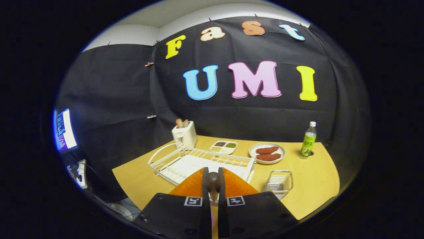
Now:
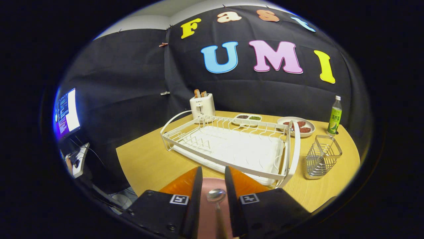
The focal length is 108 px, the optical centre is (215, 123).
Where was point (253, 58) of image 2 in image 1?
[232, 84]
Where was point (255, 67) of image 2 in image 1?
[233, 94]
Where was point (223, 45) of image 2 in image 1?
[204, 69]
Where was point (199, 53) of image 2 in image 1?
[181, 78]
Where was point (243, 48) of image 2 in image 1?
[222, 72]
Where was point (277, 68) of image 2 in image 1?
[254, 93]
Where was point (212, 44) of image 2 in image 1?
[193, 68]
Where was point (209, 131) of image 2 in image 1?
[188, 160]
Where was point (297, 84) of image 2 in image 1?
[274, 108]
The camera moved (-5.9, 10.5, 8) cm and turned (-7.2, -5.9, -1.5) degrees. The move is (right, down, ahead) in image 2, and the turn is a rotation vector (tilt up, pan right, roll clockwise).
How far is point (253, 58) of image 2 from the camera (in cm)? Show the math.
In image 1: (232, 84)
Lens distortion: too large to triangulate
Estimated depth ≈ 57.1 cm
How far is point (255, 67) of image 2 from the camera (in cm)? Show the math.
In image 1: (233, 94)
Lens distortion: too large to triangulate
Estimated depth ≈ 59.8 cm
